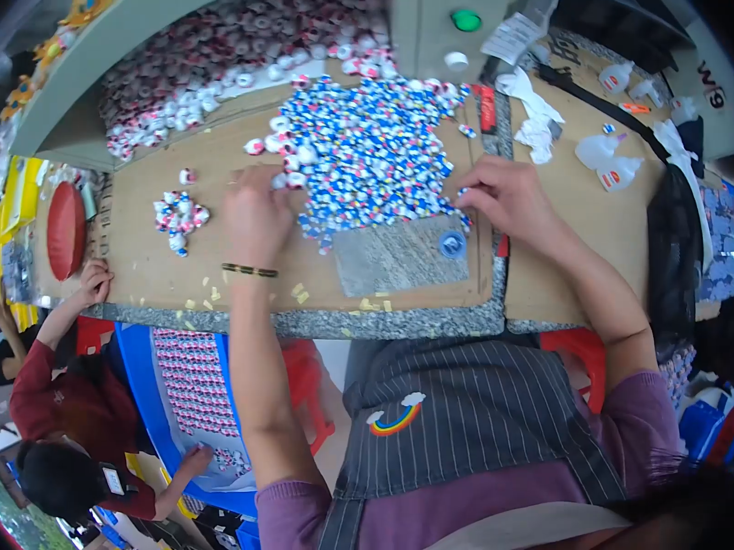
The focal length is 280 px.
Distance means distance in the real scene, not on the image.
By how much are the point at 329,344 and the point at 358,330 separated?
0.185 metres

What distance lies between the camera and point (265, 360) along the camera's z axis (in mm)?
278

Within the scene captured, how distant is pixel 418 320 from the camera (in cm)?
34.7

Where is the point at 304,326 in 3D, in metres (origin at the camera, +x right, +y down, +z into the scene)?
(-0.082, 0.067, 0.363)

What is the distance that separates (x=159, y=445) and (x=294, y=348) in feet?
2.090

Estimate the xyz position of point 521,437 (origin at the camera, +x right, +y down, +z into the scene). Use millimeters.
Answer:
(126, 130, 176)

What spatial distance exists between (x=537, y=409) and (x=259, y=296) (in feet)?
0.947

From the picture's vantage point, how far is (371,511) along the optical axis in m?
0.170

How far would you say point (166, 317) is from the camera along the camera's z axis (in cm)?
38.9

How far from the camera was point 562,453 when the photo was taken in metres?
0.147

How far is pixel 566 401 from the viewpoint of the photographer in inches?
7.44

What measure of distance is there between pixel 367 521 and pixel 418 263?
0.862ft

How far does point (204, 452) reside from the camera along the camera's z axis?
2.252 ft

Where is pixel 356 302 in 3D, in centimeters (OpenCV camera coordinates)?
(-1.3, 3.4, 34.1)

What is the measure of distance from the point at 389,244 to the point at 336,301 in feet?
0.312

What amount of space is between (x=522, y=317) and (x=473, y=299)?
0.077 meters

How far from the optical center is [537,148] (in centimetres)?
29.7

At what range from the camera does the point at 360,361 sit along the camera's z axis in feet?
1.511
